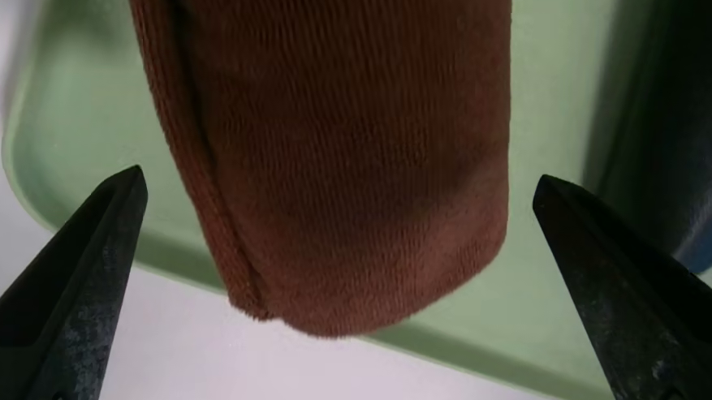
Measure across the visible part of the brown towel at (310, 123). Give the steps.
Actual size ≈ 7.7 cm
Edge pixels: (161, 123), (509, 123)
Size in the image = 509 - 161 = 348 px
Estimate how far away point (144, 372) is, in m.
0.232
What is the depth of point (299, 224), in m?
0.115
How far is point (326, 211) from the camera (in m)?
0.111
